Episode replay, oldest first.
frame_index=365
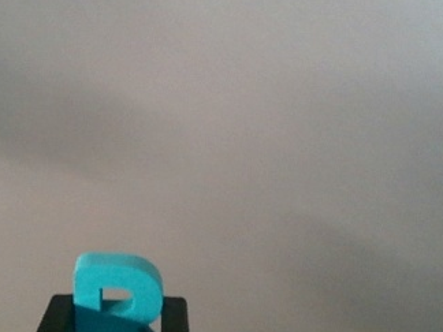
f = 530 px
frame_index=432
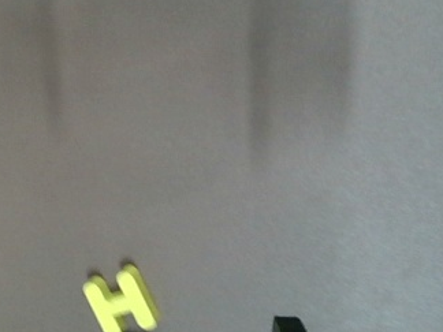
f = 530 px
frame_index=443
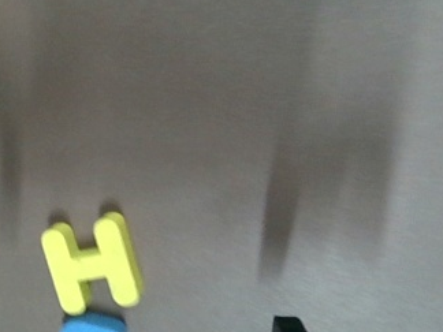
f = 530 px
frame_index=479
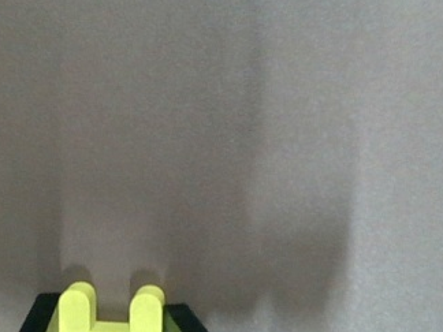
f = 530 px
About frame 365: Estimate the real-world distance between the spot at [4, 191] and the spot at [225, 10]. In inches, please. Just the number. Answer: 6.4
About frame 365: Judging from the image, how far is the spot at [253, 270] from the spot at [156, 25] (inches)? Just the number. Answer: 5.8
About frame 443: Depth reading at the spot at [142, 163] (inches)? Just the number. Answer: 7.1
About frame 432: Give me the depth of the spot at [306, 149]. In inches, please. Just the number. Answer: 9.4
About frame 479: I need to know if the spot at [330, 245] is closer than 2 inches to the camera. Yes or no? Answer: No
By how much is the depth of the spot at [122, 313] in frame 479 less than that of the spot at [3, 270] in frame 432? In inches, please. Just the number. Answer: 5.0
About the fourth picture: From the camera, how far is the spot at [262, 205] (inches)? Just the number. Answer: 6.0
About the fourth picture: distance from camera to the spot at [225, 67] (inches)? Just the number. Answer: 5.8
